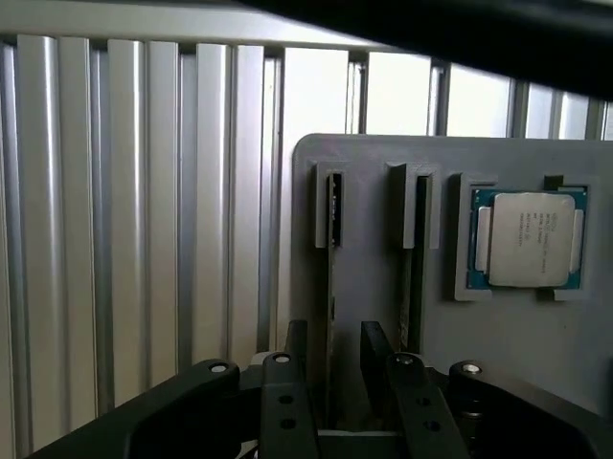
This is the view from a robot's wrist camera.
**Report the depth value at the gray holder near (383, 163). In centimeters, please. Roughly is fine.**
It's 18 cm away.

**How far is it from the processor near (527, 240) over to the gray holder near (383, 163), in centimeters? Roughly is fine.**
Roughly 7 cm.

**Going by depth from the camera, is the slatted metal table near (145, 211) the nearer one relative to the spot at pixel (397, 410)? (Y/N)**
N

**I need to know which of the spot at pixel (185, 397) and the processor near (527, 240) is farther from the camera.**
The processor near (527, 240).

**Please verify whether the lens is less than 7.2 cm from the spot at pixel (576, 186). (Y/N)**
N

